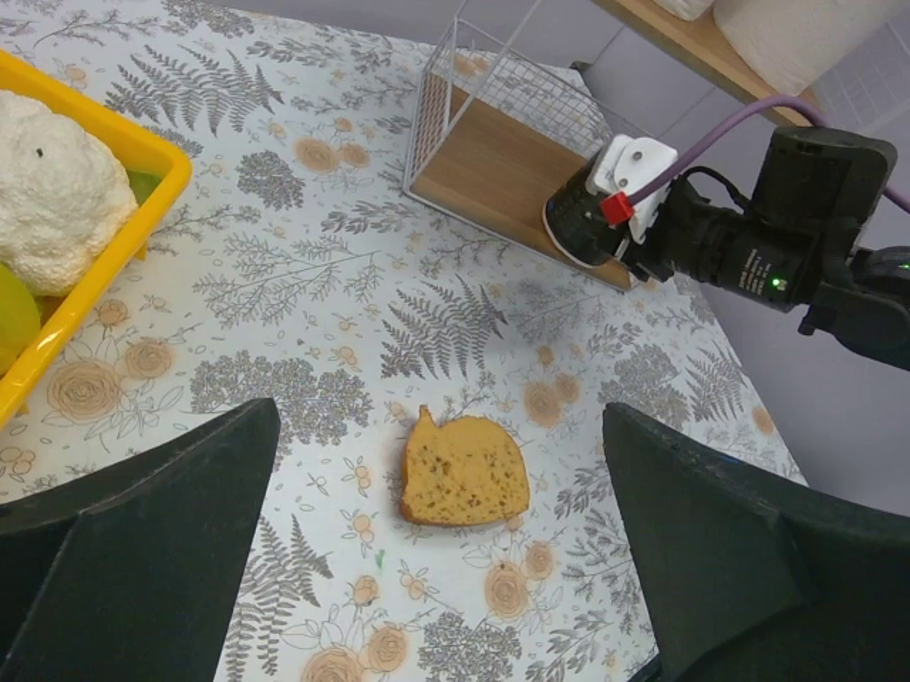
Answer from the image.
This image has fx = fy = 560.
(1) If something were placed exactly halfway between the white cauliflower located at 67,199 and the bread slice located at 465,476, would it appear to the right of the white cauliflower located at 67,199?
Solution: Yes.
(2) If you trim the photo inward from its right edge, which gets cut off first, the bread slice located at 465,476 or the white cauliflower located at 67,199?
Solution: The bread slice.
